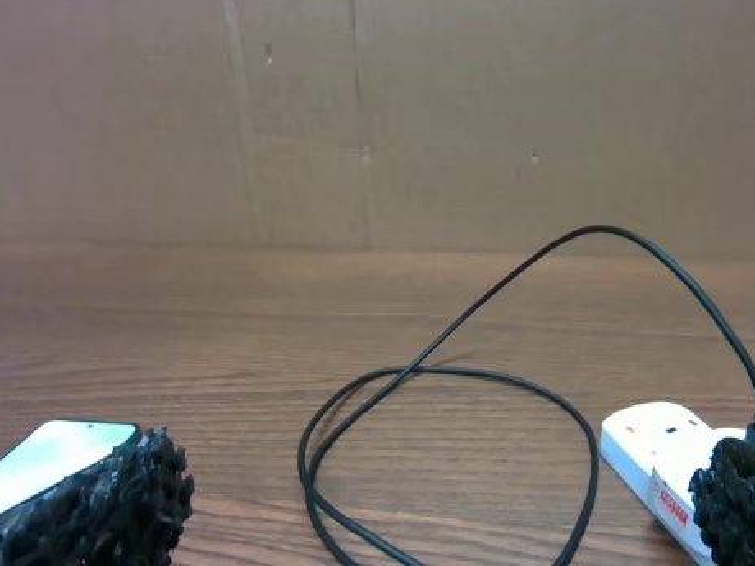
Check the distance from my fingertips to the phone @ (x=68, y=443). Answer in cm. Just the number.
36.8
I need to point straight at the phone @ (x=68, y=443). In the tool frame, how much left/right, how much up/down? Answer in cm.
left: 25.5, down: 17.9
